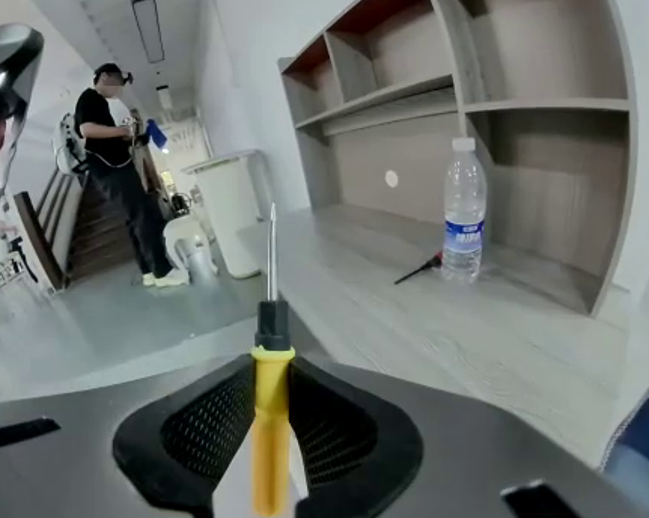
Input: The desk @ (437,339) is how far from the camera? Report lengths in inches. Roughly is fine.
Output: 11 inches
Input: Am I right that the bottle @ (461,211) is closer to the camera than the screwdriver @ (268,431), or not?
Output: no
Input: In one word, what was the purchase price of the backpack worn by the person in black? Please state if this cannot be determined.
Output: Unknown
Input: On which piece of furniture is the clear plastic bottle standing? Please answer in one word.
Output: Desk
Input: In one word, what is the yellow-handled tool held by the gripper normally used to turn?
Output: Screws
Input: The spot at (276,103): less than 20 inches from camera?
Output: no
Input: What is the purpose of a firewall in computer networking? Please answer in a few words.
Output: Blocking unauthorised network traffic
